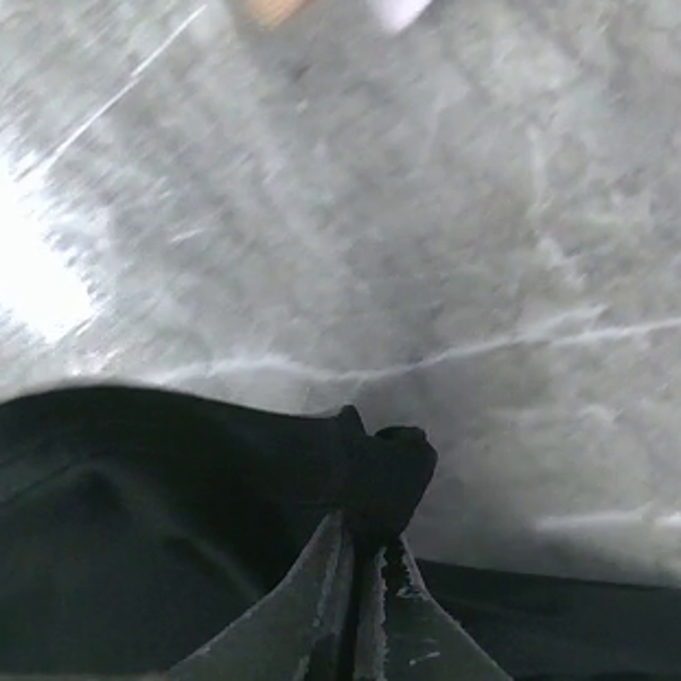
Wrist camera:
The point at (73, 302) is 0 in above the table.
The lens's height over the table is 7 in.
